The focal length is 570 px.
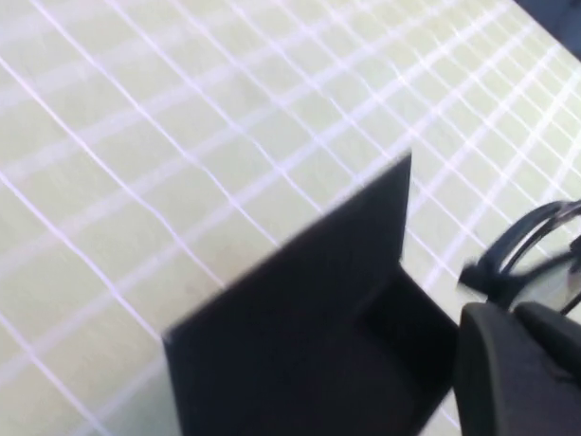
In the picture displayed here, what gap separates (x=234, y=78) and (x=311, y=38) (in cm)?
10.3

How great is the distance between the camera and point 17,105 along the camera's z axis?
309 mm

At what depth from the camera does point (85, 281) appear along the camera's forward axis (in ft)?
0.893

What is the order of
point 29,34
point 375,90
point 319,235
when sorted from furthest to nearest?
point 375,90, point 29,34, point 319,235

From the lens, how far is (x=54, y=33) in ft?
1.146

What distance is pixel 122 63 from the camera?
1.190 feet

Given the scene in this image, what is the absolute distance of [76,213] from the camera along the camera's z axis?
0.954 feet

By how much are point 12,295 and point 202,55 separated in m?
0.218

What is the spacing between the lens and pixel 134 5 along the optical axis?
401mm

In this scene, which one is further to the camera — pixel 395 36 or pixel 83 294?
pixel 395 36

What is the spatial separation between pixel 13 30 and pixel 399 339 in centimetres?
28.2

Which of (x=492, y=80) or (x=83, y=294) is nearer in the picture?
(x=83, y=294)

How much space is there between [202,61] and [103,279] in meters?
0.187

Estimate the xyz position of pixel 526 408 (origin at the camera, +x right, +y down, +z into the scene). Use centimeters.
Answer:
(3.1, 2.5, 7.6)

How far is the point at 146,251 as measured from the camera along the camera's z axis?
0.295 metres

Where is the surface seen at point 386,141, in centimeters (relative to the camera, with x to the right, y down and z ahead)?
(7.3, -5.8, 43.8)

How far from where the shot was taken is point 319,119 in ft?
1.369
